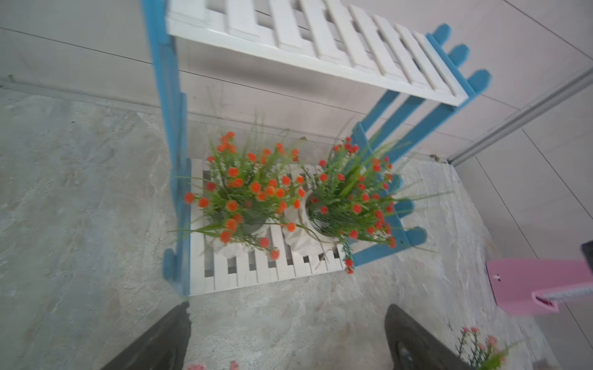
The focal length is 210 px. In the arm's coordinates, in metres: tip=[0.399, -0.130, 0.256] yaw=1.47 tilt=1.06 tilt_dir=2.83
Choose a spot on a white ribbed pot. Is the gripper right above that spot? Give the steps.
White ribbed pot: pixel (307, 243)
Spot straight below the gripper: (230, 321)
Gap right in the picture ≈ 0.097 m
Gap up in the picture ≈ 0.096 m
Picture right, in the arm's axes = (cos(yaw), sin(yaw)) = (cos(1.47), sin(1.47)) = (0.101, 0.995)
Picture up, in the arm's axes = (-sin(yaw), cos(yaw)) = (-0.995, 0.101)
Move = gap right × picture right + gap up × picture up = 0.097 × (0.101, 0.995) + 0.096 × (-0.995, 0.101) = (-0.086, 0.106) m
New position = tip + move = (0.399, -0.130) + (-0.086, 0.106) = (0.313, -0.024) m
Length of the move = √((-0.086)² + 0.106²) = 0.136 m
Lined up (within 0.02 m)? 0.136 ≥ 0.02, so no
